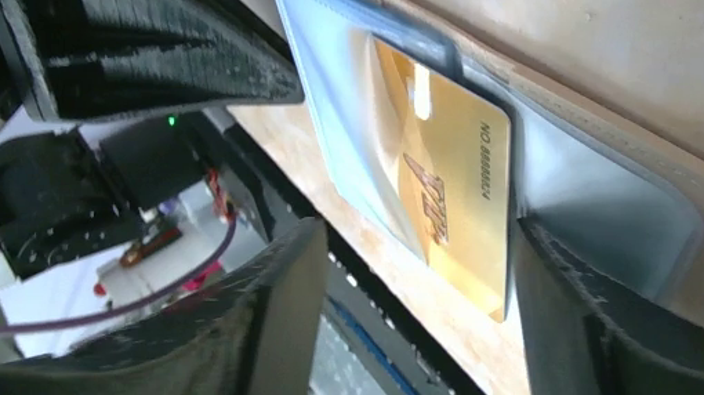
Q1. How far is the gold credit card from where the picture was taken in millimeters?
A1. Roughly 147mm.

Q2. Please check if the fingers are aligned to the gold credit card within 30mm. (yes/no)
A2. Yes.

